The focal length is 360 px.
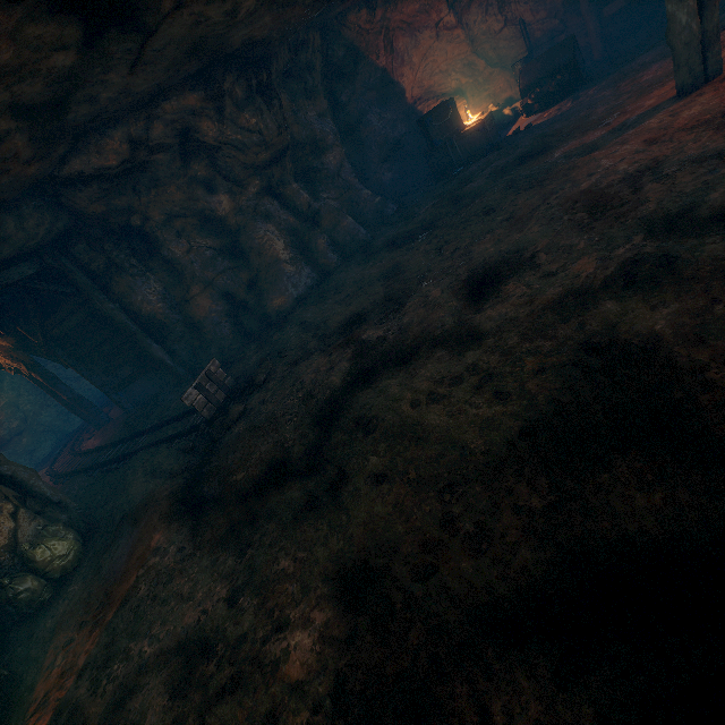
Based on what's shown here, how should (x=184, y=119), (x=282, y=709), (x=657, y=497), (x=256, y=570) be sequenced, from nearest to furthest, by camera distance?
(x=657, y=497) → (x=282, y=709) → (x=256, y=570) → (x=184, y=119)

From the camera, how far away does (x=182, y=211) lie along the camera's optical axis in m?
9.10

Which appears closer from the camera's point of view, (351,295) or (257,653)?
(257,653)

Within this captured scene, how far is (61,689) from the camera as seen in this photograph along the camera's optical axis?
3.54 m

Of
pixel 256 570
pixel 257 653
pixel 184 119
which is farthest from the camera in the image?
pixel 184 119

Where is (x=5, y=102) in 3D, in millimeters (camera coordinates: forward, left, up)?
(4492, 4429, 3222)

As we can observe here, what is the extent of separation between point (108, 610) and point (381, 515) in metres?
3.59

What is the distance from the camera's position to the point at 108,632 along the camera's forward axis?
380 centimetres

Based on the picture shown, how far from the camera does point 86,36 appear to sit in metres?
4.41

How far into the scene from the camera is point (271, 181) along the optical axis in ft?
32.6

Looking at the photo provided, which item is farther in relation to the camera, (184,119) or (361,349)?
(184,119)

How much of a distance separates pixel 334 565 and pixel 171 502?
3289 millimetres

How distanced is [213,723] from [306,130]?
11.9 m

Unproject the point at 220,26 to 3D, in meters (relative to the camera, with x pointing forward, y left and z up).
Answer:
(5.27, 2.07, 4.88)

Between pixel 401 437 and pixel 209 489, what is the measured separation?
117 inches

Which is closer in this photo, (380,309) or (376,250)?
(380,309)

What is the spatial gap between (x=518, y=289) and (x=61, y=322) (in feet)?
38.3

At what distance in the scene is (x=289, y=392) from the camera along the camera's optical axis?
5426 millimetres

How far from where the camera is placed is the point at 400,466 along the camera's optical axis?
3207mm

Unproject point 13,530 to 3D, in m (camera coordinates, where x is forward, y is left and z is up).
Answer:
(5.37, 5.18, -2.49)

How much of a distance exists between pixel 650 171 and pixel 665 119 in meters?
1.85

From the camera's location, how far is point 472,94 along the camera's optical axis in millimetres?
13531

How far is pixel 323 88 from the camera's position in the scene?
11.0 metres
